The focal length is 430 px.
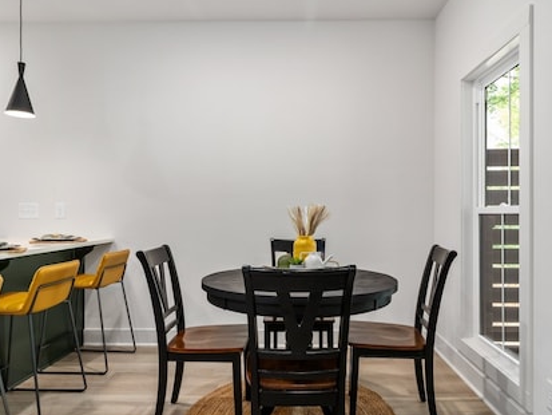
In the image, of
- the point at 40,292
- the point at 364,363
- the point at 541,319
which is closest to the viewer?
the point at 541,319

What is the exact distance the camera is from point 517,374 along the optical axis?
2.25 metres

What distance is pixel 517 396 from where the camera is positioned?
208 centimetres

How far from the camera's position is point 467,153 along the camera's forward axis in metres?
2.92

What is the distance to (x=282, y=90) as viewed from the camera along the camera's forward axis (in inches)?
142

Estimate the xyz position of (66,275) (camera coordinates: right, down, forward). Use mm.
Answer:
(-1174, 381, 2418)

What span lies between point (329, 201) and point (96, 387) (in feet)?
7.15

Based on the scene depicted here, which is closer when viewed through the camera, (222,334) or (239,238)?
(222,334)

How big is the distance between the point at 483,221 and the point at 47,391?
303cm

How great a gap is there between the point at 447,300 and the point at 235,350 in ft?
6.30

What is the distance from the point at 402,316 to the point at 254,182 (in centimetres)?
168

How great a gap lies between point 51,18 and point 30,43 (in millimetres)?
295

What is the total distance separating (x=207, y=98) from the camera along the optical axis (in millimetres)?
3645

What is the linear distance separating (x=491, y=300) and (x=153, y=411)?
2198 millimetres

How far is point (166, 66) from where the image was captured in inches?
145

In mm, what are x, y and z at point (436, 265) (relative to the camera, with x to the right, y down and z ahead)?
(924, 336, 2432)

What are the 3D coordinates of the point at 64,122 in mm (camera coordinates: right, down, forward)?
(-1775, -709, 3694)

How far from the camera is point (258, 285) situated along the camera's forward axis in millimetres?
1556

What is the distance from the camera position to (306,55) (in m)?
3.62

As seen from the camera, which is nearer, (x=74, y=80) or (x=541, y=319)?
(x=541, y=319)

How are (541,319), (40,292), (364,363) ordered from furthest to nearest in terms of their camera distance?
1. (364,363)
2. (40,292)
3. (541,319)

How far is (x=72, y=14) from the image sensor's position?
3.57 meters
